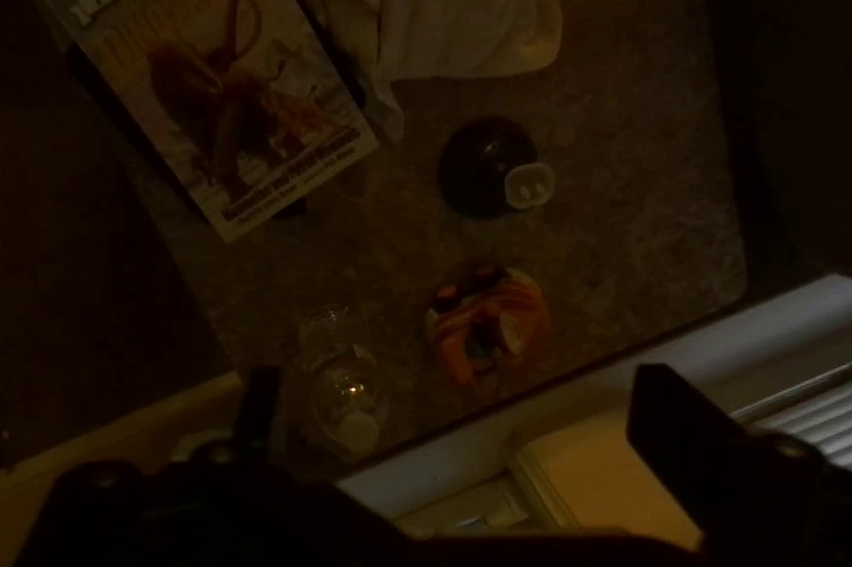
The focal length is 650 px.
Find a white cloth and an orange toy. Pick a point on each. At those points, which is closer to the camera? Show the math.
White cloth: pixel (415, 28), depth ≈ 50.9 cm
Orange toy: pixel (486, 322), depth ≈ 60.0 cm
Compare the depths: 50.9 < 60.0
Answer: white cloth
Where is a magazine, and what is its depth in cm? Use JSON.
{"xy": [203, 49], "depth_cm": 48.4}
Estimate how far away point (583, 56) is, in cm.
57.7
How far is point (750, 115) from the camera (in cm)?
60.4
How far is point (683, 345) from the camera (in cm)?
73.6
